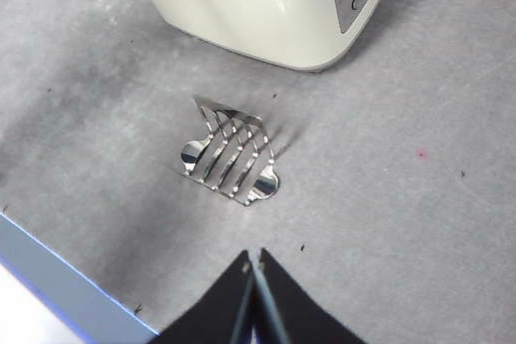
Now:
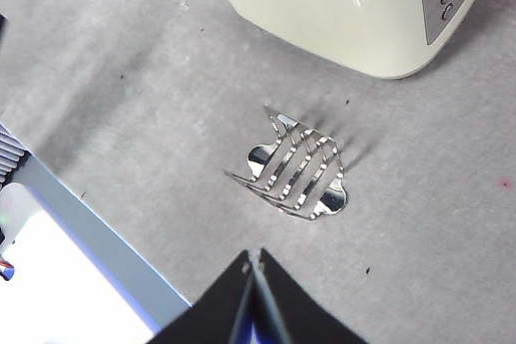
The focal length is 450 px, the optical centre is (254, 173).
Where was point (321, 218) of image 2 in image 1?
[255, 203]
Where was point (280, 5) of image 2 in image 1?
[204, 0]
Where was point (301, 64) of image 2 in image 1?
[229, 66]
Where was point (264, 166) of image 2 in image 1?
[196, 161]
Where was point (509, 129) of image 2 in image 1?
[420, 107]
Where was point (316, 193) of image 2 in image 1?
[249, 180]
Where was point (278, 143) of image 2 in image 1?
[210, 138]
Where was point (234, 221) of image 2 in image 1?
[168, 216]
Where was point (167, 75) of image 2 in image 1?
[97, 85]
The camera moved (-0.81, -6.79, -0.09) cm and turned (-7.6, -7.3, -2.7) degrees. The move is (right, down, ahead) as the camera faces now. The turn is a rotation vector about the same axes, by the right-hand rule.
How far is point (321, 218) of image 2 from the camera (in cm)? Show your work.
Match in image 1: (255, 203)
Lens distortion: small
With the camera's turn undone = (255, 203) rotated by (7.6, 7.3, 2.7) degrees = (313, 145)
Shift in y = 145 - 218 = -73 px
Pixels from centre = 145 - 173 = -28 px
Depth = (focal length * move down - pixels from centre * move ahead) / shift = (450 * (-6.79) - (-28) * (-0.09)) / (-73) = (-3055.5 - 2.52) / (-73) = -3058.02 / (-73) = 41.9 cm
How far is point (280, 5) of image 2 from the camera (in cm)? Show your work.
Match in image 1: (204, 0)
Lens distortion: small
With the camera's turn undone = (204, 0) rotated by (7.6, 7.3, 2.7) degrees = (270, -73)
Shift in y = -73 - 5 = -78 px
Pixels from centre = -73 - 173 = -246 px
Depth = (focal length * move down - pixels from centre * move ahead) / shift = (450 * (-6.79) - (-246) * (-0.09)) / (-78) = (-3055.5 - 22.14) / (-78) = -3077.64 / (-78) = 39.5 cm
